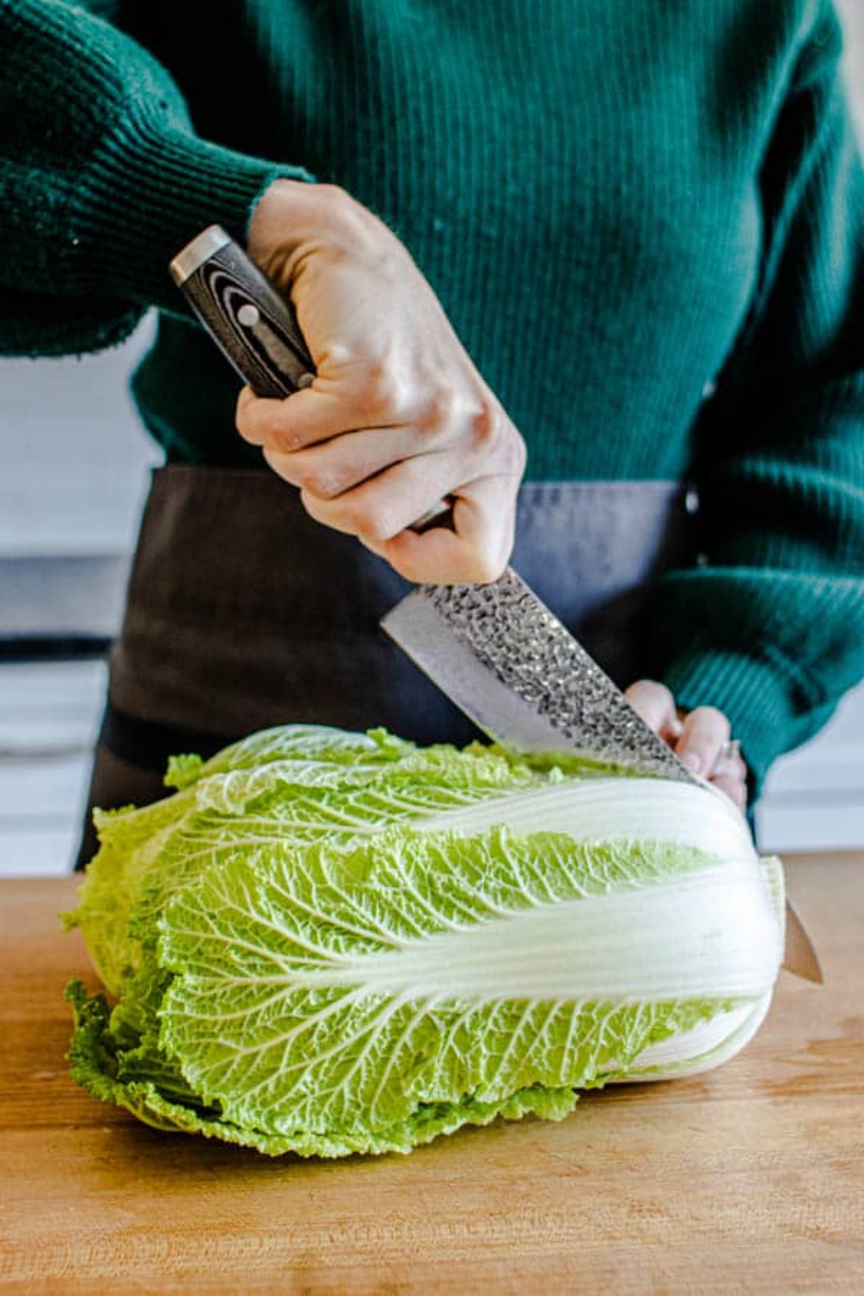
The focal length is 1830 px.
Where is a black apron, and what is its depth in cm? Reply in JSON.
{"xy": [321, 612], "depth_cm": 76.7}
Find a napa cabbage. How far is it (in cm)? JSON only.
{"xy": [412, 939], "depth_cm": 58.2}
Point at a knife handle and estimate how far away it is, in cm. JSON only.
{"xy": [255, 326], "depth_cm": 60.4}
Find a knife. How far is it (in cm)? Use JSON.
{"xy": [451, 622], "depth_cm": 68.0}
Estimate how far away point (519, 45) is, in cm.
75.5
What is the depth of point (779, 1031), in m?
0.66
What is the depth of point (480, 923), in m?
0.59
